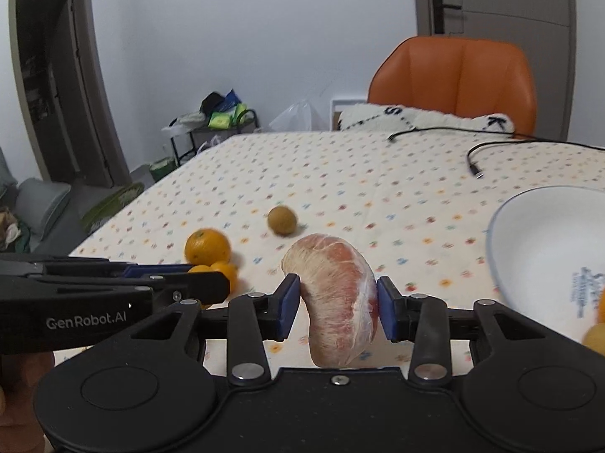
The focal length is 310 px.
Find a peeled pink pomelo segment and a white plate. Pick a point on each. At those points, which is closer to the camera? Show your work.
Peeled pink pomelo segment: pixel (339, 292), depth ≈ 12.1 cm
White plate: pixel (555, 241), depth ≈ 21.7 cm
Depths: 12.1 < 21.7
Answer: peeled pink pomelo segment
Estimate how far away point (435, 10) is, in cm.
130.7
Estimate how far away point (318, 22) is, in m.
1.505
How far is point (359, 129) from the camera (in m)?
0.803
